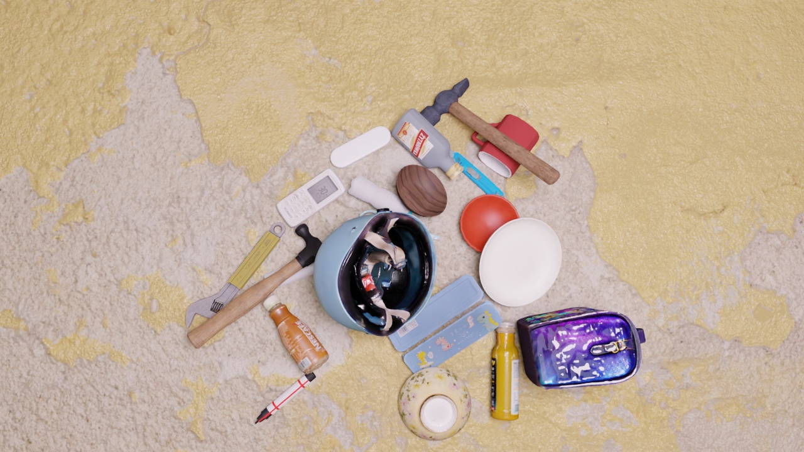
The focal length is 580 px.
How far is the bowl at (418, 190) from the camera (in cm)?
116.0
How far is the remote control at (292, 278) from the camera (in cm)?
115.7
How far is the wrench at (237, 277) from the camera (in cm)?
114.8
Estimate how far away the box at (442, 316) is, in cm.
112.6
